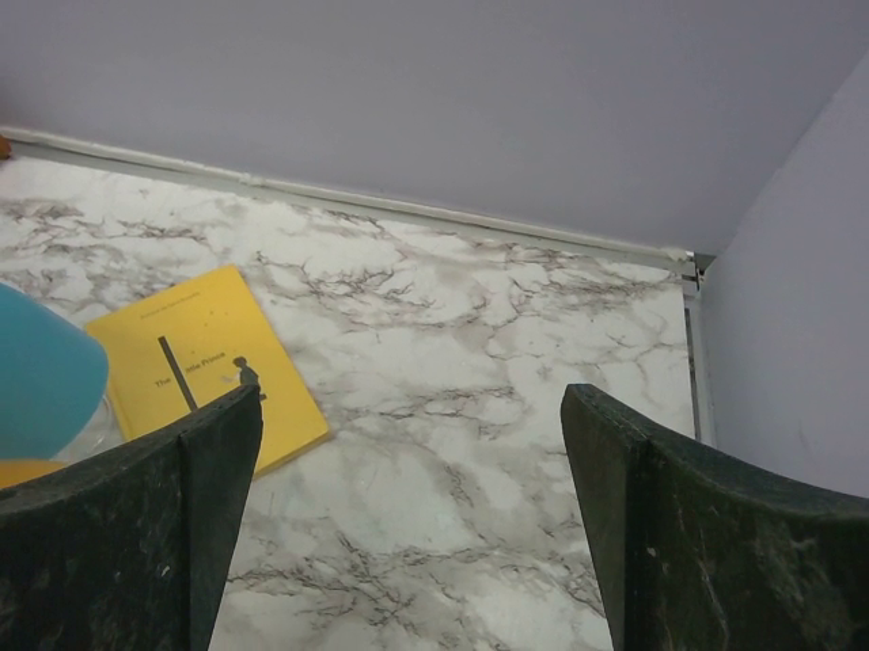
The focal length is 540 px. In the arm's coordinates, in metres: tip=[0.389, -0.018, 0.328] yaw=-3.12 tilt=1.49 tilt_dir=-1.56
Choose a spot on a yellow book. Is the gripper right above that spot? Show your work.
Yellow book: at (197, 339)
Where the gripper would land: (400, 586)
Offset right in the picture ~ -0.192 m
Offset up in the picture ~ 0.207 m
Picture right, in the arm's axes = (cos(yaw), sin(yaw)) = (cos(-3.12), sin(-3.12)) = (-1.000, -0.022)
Picture up, in the arm's axes = (-sin(yaw), cos(yaw)) = (0.022, -1.000)
Move = offset right * picture right + offset up * picture up = -0.192 * (-1.000, -0.022) + 0.207 * (0.022, -1.000) = (0.197, -0.203) m
Goal = tip + move = (0.389, -0.018) + (0.197, -0.203) = (0.586, -0.221) m
Length of the move = sqrt(0.197**2 + (-0.203)**2) = 0.283 m
Lined up (within 0.02 m)? 0.283 >= 0.02, so no
